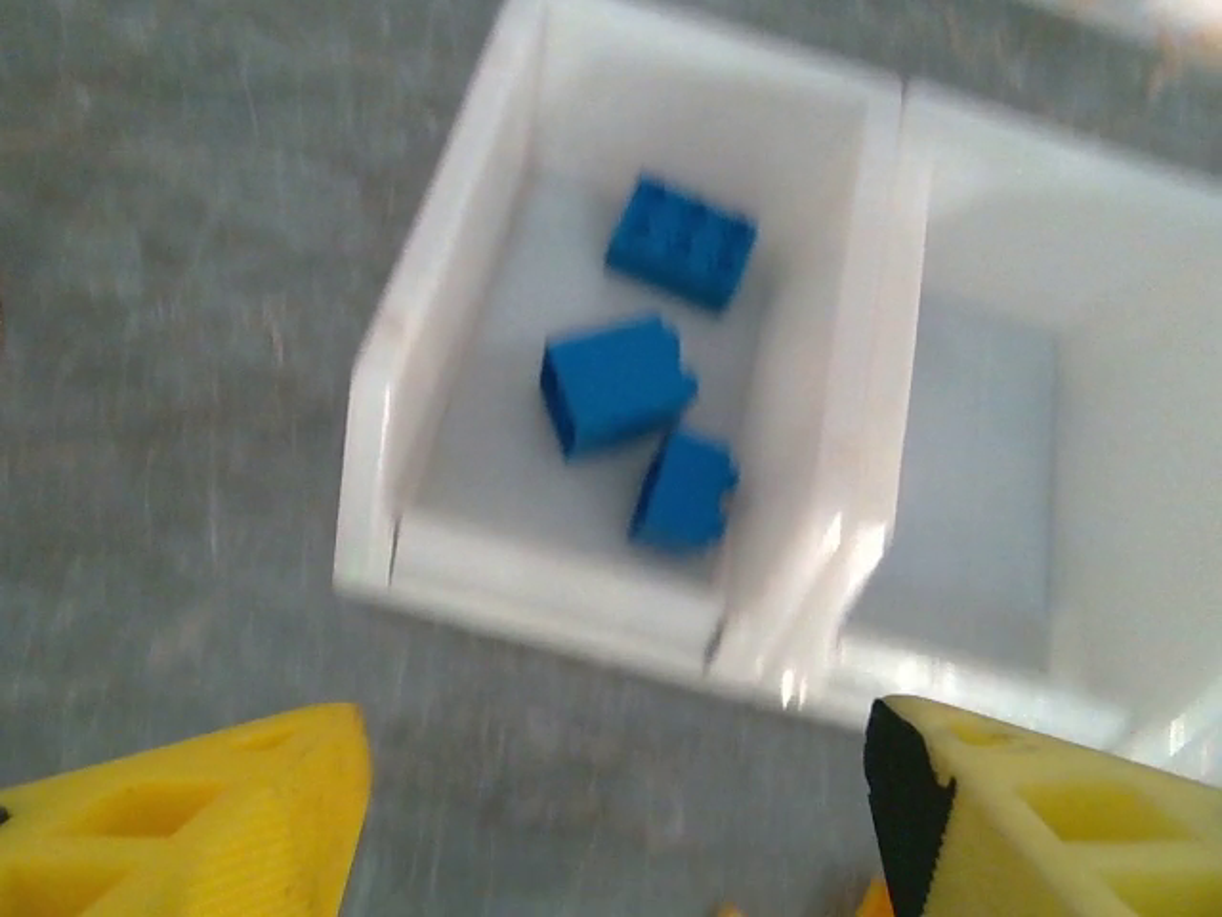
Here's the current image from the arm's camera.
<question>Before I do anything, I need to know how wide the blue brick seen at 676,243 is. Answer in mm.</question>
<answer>46 mm</answer>
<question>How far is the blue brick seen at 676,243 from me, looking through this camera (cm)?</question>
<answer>26 cm</answer>
